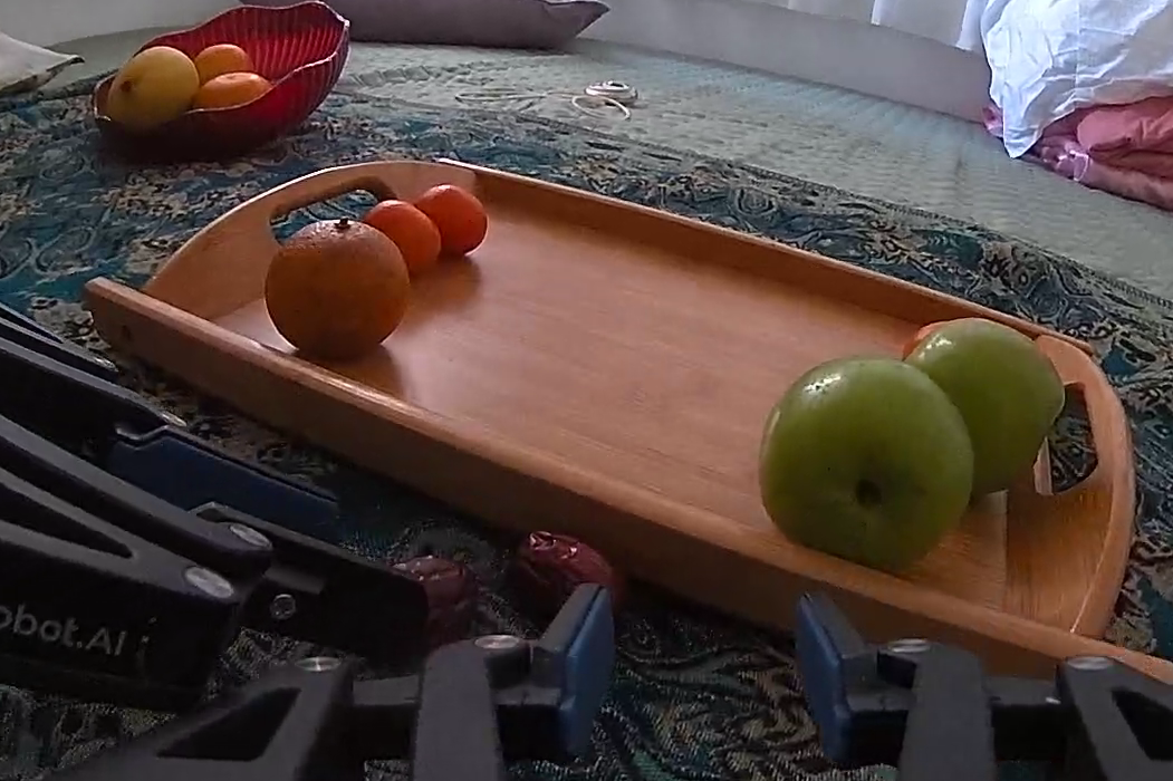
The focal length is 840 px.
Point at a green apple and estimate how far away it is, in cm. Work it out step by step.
Pixel: (866, 460)
Opposite edges: (765, 424), (969, 492)
Size in pixels = √((969 - 765)² + (492 - 424)²) = 215 px
Actual size ≈ 5.6 cm
Distance = focal length × actual size / size in pixels = 840 × 5.6 / 215 = 21.9 cm
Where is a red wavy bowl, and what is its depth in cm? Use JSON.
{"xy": [296, 47], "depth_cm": 62.5}
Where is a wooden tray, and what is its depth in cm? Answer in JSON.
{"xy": [587, 379], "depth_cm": 30.1}
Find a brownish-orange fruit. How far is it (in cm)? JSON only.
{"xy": [338, 283], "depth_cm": 25.7}
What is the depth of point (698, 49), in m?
1.726
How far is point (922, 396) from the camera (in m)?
0.205
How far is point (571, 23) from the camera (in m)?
1.385
